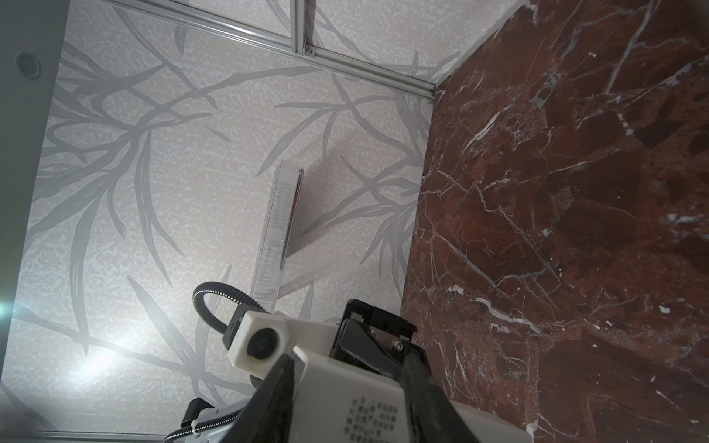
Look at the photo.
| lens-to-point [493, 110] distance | 0.449 m. |
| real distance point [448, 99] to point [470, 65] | 0.081 m. |
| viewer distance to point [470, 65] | 0.541 m. |
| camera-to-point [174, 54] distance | 0.644 m. |
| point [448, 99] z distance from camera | 0.611 m. |
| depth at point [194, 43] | 0.651 m. |
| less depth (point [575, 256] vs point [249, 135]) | Point [575, 256]. |
